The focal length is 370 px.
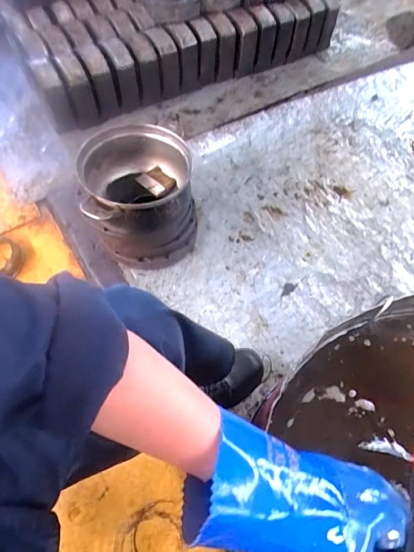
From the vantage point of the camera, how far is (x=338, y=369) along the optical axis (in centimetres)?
51.2

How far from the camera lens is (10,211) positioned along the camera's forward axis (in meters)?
1.109

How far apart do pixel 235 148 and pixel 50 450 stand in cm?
95.7

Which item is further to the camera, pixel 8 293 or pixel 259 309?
pixel 259 309

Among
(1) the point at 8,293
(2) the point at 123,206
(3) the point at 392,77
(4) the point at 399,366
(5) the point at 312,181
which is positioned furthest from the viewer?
(3) the point at 392,77

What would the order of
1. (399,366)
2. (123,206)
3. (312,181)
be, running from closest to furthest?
(399,366) → (123,206) → (312,181)

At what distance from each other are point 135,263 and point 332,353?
1.824ft

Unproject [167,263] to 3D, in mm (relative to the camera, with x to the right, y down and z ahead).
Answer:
(-99, -32, 941)

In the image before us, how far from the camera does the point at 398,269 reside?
933 mm

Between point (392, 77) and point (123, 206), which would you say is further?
point (392, 77)

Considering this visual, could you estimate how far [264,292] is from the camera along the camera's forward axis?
912 millimetres

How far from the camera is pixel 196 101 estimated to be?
49.31 inches

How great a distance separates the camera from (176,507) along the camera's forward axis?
713 millimetres

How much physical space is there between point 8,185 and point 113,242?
0.560 metres

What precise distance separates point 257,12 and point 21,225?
0.997 meters

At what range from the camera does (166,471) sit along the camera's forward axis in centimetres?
74.4

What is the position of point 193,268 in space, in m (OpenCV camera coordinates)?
(-0.034, -0.020, 0.957)

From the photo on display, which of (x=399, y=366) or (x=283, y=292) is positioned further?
(x=283, y=292)

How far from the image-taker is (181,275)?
947mm

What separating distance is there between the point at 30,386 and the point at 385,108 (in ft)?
4.420

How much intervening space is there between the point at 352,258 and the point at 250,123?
19.96 inches

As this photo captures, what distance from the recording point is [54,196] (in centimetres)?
113.1

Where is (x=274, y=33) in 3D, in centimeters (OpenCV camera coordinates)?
(22.7, -81.5, 125.6)
